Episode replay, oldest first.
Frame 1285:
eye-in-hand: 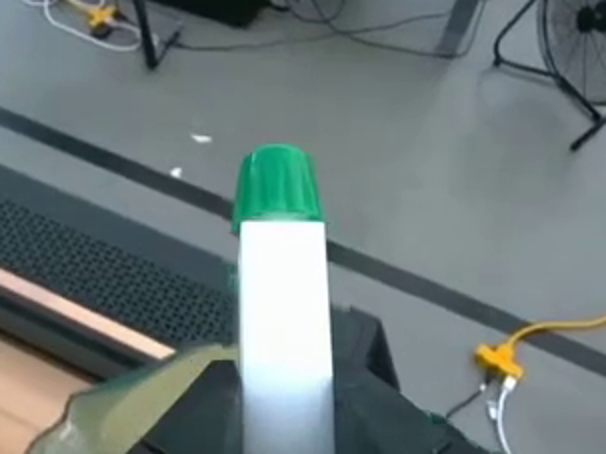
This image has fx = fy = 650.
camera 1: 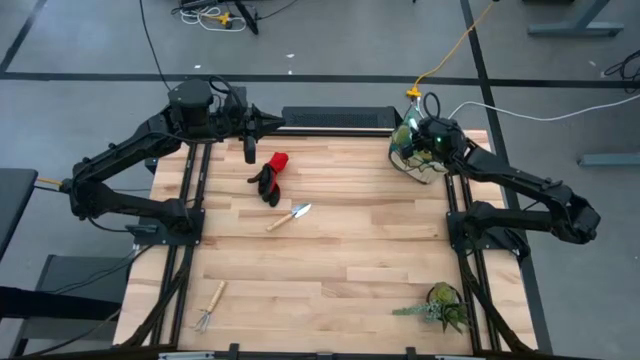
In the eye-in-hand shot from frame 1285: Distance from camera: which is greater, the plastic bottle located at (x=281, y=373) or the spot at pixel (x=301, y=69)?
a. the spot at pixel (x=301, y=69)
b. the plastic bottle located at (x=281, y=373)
a
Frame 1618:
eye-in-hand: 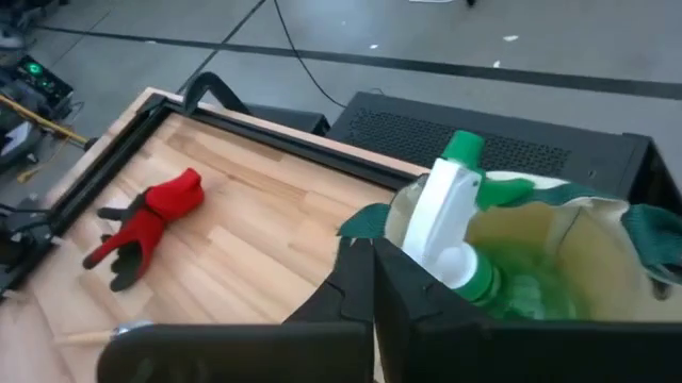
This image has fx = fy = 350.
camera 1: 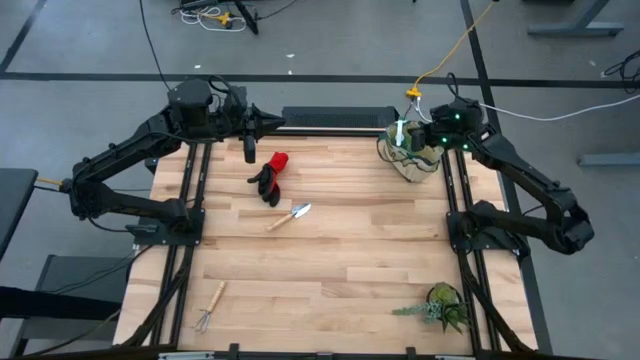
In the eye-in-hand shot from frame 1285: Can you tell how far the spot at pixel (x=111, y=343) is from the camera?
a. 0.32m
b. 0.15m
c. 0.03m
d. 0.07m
a
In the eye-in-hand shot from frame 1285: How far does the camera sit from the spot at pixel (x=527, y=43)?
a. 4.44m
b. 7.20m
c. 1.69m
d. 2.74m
d
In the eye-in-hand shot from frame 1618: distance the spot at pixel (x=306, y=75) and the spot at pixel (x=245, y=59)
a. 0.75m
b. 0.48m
a
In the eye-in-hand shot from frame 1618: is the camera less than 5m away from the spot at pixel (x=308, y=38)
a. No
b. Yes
b
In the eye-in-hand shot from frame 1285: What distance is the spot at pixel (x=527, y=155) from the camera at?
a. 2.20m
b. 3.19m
a
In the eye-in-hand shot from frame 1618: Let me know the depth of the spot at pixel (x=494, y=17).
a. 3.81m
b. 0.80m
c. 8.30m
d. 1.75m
d
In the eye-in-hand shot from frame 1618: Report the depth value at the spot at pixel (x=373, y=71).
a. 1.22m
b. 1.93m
b
